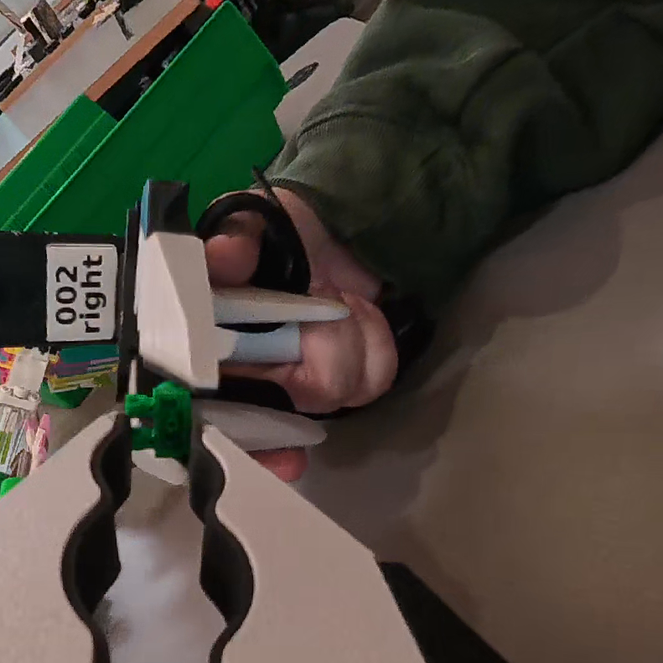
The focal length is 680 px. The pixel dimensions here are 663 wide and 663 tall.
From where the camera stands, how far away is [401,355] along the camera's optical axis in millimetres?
296

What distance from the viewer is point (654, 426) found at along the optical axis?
22.6 centimetres

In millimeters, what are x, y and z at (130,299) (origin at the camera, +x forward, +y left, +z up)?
(240, 72, 11)

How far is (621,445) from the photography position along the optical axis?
22.5cm

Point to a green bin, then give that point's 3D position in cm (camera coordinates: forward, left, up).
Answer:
(131, 144), at (45.0, 13.1, 11.5)

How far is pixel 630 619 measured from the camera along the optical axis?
7.16 inches

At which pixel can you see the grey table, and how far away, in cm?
(653,475), 21.3 cm

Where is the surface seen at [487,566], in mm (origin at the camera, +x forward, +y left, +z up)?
(210, -45, -71)

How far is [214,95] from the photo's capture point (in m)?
0.500

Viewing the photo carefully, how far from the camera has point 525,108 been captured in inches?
12.05

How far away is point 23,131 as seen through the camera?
75.38 inches

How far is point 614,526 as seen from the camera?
20.5cm
